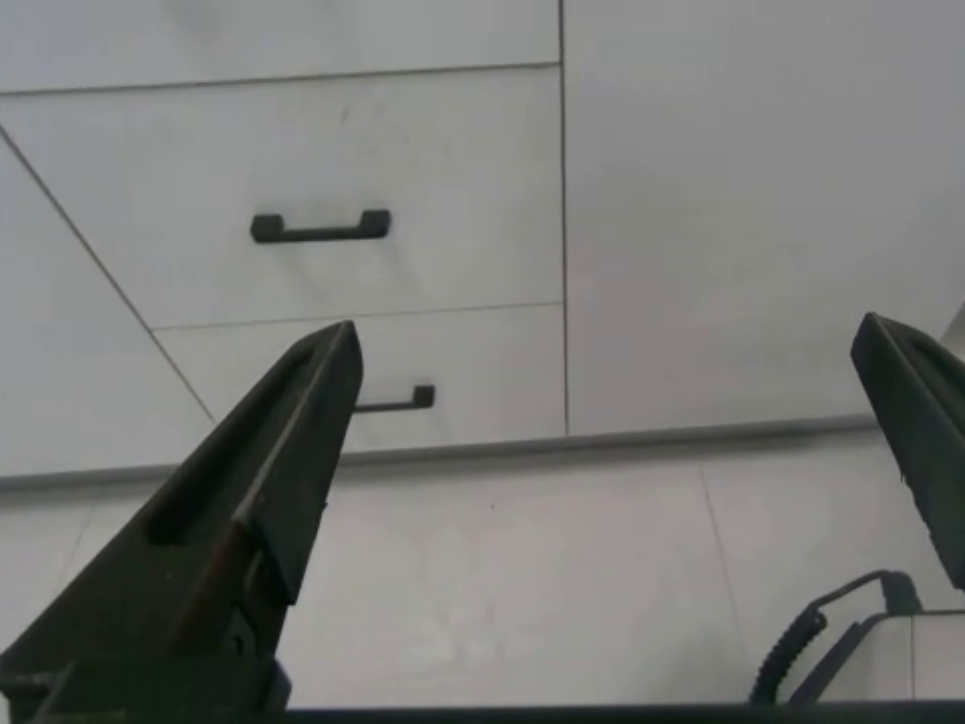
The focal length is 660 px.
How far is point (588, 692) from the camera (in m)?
0.699
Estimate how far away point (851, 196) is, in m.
0.530
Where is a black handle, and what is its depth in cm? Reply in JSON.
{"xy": [374, 220], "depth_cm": 50.0}
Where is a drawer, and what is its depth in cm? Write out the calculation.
Position in the image: (165, 161)
Endpoints: (67, 213), (559, 185)
Size in the image = √((559 - 67)² + (213 - 185)²) = 493 px
Actual size ≈ 37.3 cm
Depth = focal length × actual size / size in the image = 660 × 37.3 / 493 = 49.9 cm
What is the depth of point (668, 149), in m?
0.486
